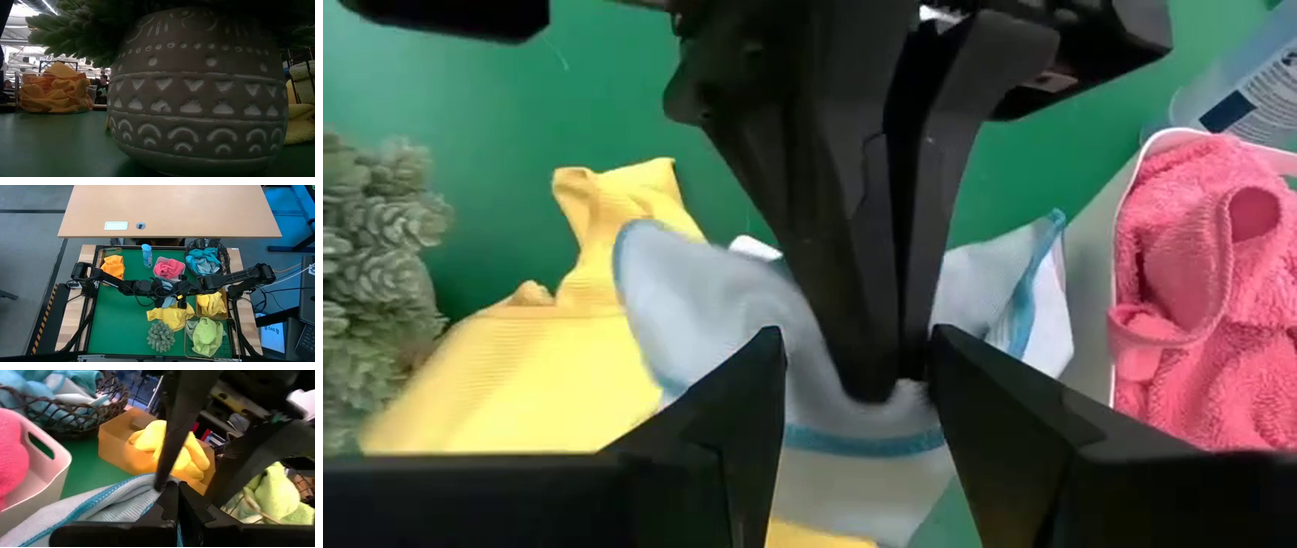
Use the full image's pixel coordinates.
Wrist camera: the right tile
fingers -> the pale blue towel at (832, 419): lateral, vertical, depth?

0.005 metres to the left, 0.016 metres down and 0.000 metres back

